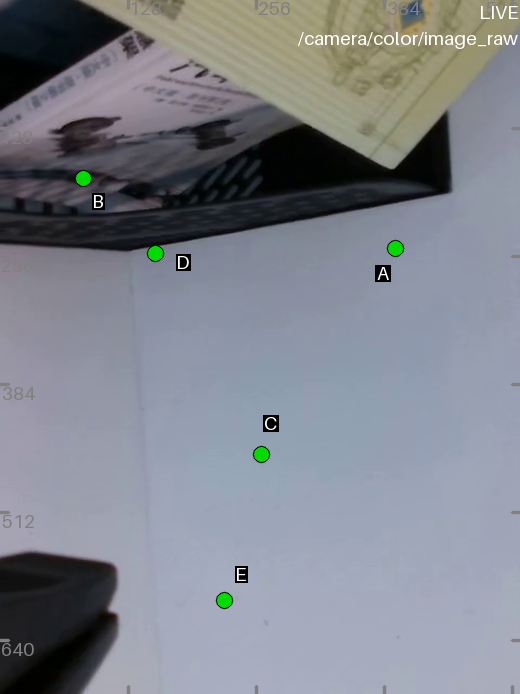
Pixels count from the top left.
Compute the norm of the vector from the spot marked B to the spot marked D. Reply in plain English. Around 121 mm.
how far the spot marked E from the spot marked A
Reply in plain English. Somewhere around 303 mm.
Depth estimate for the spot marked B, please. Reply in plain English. Looks like 429 mm.
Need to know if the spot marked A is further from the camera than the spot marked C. no
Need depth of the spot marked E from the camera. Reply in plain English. It's 519 mm away.
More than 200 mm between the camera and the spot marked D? yes
